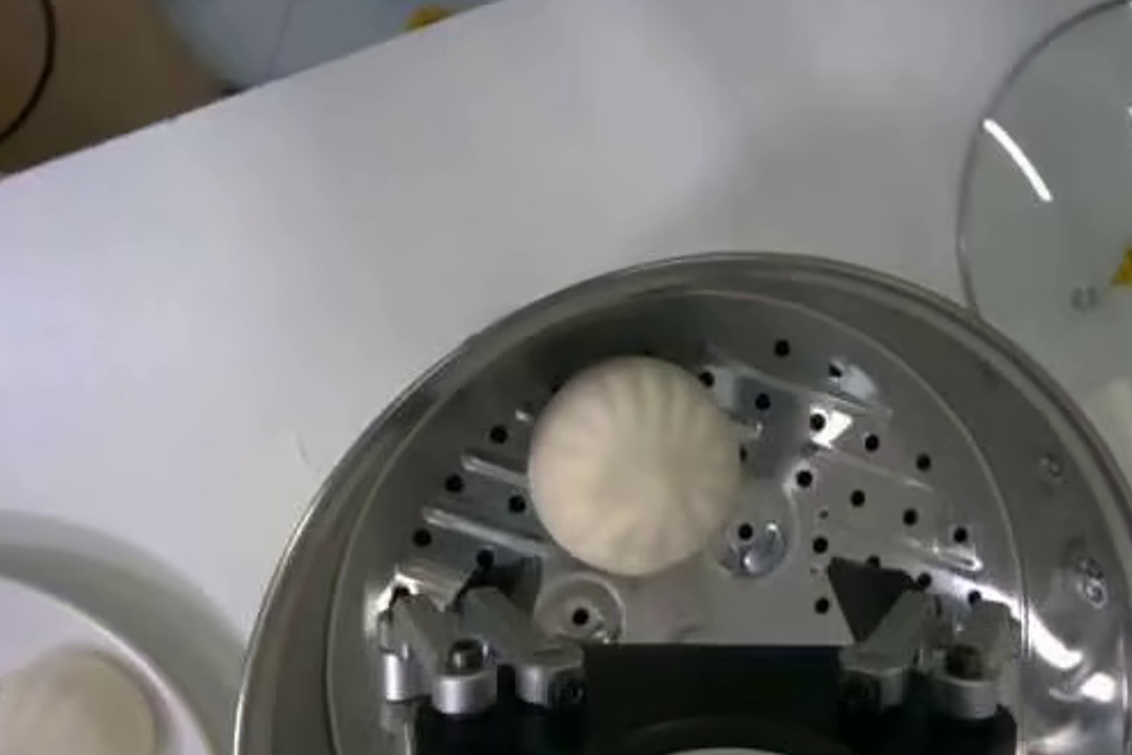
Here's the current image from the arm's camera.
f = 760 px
Ignore everything else; how wide is the round cream-white dough bun at (631, 463)?
=> To grasp the round cream-white dough bun at (631, 463), the gripper must open about 0.073 meters.
From where this photo was taken, how far away is the round cream-white dough bun at (631, 463)?
=> The distance between the lens and the round cream-white dough bun at (631, 463) is 0.246 meters.
